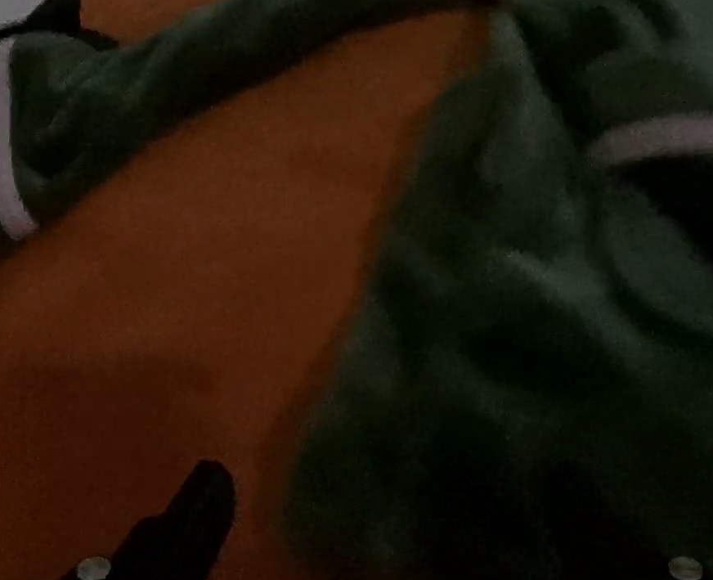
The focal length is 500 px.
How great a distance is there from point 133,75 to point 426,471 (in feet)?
0.86

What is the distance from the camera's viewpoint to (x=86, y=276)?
24.4cm

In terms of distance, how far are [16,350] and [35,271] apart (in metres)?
0.05

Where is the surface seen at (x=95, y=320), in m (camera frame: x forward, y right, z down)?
(0.230, -0.132, 0.013)

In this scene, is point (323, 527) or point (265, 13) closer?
point (323, 527)

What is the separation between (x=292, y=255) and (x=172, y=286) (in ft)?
0.20

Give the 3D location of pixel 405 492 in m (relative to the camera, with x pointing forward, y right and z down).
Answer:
(0.169, 0.017, 0.072)

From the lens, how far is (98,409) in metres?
0.21

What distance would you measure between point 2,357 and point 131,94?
166 mm

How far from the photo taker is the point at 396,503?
0.17m

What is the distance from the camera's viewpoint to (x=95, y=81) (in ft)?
0.83

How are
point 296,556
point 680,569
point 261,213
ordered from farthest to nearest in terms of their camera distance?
point 261,213 → point 296,556 → point 680,569

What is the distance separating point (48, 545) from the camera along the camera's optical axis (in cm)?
18.2

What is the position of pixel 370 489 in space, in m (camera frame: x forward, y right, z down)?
(0.173, 0.005, 0.072)

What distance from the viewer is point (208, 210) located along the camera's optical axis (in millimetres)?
246

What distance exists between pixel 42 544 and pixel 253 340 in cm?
14.6

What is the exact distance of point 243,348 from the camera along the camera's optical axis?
20.9 centimetres

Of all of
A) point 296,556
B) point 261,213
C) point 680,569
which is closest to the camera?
point 680,569

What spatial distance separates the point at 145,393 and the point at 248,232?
89 millimetres

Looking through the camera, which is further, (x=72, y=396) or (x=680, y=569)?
(x=72, y=396)

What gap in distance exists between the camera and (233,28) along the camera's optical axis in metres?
0.27

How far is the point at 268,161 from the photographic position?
25.3 cm

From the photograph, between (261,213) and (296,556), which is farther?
(261,213)
